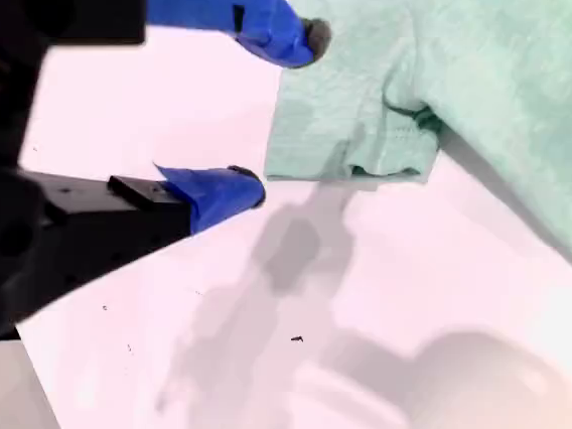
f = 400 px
**how far is the surface at <520, 309> from the surface at <405, 413> in real life**
Roughly 1.6 inches

**The surface at <40, 354> — depth?**
Roughly 9.3 inches

**Say which is more distant from the camera: the surface at <158, 420> or the surface at <520, 309>.**
The surface at <158, 420>

**Tell me how far into the scene the surface at <549, 363> sits, measured from the camera.**
Roughly 3.4 inches

**Straight-line distance, the surface at <158, 420> to the surface at <509, 235>?**
Roughly 6.0 inches

**What's the camera depth reading for the surface at <405, 413>?**
Roughly 4.1 inches

**How much distance separates the camera from the surface at <509, 235>?**
Roughly 3.8 inches

